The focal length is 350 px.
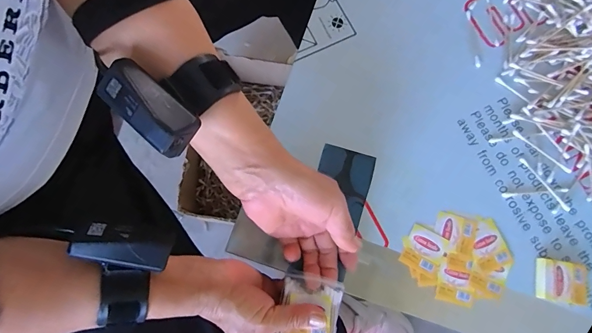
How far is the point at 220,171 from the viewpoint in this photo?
285mm

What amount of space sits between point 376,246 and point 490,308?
0.426ft

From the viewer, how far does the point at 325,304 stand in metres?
0.327

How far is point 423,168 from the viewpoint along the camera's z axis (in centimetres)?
38.7

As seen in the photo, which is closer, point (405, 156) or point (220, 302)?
point (220, 302)

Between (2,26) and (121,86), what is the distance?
65mm

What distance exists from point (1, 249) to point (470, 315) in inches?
16.52

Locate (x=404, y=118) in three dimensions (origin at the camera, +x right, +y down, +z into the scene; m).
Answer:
(0.125, -0.055, 0.398)

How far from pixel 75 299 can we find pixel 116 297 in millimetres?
27

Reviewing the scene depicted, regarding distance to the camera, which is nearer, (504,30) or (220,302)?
(220,302)

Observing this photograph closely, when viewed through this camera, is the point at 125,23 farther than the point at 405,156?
No

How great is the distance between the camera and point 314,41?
1.361ft

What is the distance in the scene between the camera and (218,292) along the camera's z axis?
0.989 feet

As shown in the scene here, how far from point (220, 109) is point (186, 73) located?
34 millimetres

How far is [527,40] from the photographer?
41.1 cm

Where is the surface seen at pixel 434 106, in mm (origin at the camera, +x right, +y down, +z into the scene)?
(160, -70, 402)

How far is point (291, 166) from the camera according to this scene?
282mm

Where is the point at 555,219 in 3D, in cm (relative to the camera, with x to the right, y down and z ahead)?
(28.2, 5.7, 37.6)

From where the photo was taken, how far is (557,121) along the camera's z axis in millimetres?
392

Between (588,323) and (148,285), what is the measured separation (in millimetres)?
430

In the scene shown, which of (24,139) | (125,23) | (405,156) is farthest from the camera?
(405,156)

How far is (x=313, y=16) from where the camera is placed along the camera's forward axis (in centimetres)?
42.1

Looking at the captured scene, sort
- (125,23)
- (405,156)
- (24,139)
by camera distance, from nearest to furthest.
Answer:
(125,23) < (24,139) < (405,156)
